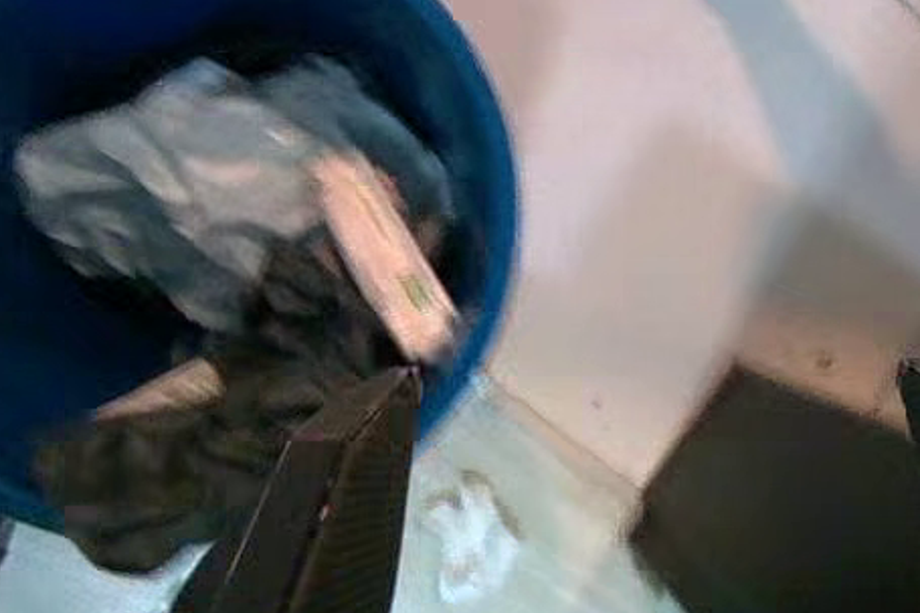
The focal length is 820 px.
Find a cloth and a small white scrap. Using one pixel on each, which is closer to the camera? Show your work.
Cloth: pixel (144, 486), depth ≈ 36.6 cm
Small white scrap: pixel (476, 533), depth ≈ 64.5 cm
Comparison: 36.6 < 64.5
Closer: cloth
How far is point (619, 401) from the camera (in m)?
0.691
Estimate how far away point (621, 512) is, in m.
0.686
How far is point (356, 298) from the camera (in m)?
0.429
